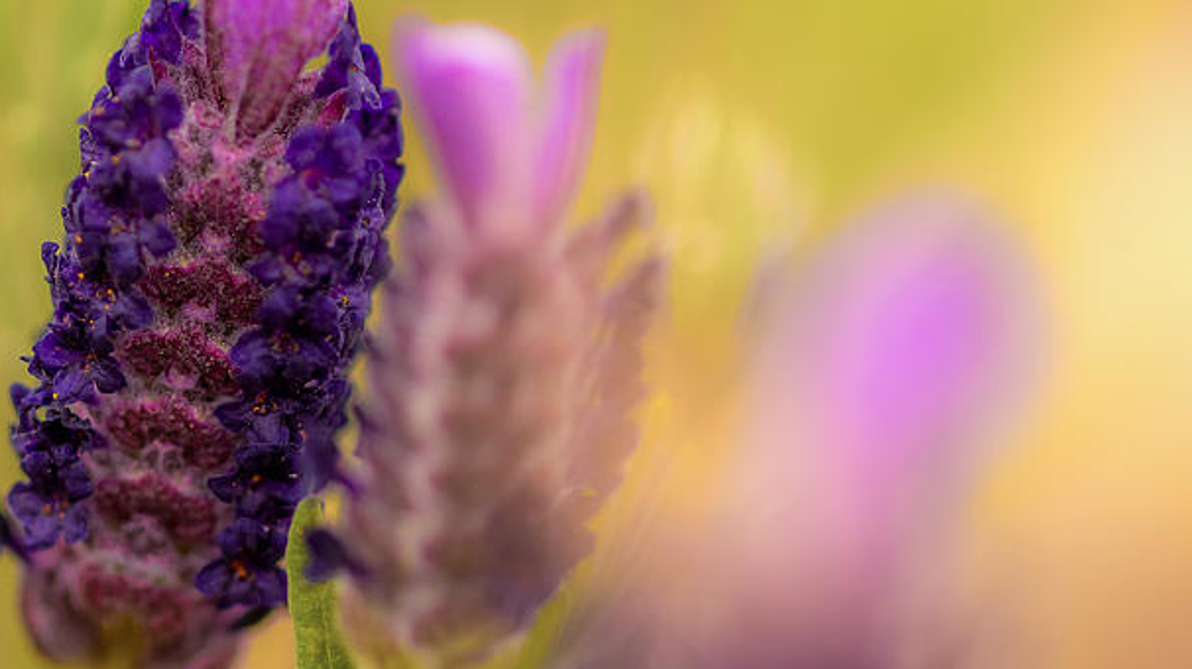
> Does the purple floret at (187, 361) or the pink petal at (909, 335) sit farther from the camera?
pink petal
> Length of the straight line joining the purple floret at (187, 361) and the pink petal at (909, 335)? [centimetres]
4.1
